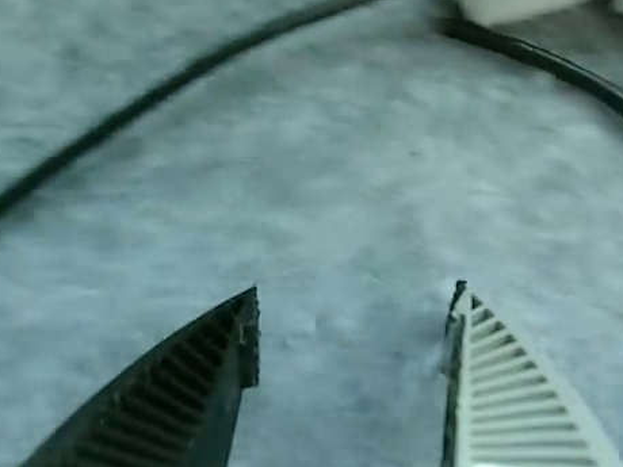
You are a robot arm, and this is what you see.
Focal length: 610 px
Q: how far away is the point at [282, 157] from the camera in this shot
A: about 0.127 metres
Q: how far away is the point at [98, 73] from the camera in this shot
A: about 0.123 metres
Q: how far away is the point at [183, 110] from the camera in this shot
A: about 0.125 metres
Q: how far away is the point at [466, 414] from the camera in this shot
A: about 0.092 metres
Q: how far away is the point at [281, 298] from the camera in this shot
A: about 0.125 metres
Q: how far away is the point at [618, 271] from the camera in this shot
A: about 0.136 metres
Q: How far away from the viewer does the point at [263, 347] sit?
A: about 0.123 metres
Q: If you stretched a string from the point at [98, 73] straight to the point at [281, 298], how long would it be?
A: about 0.059 metres
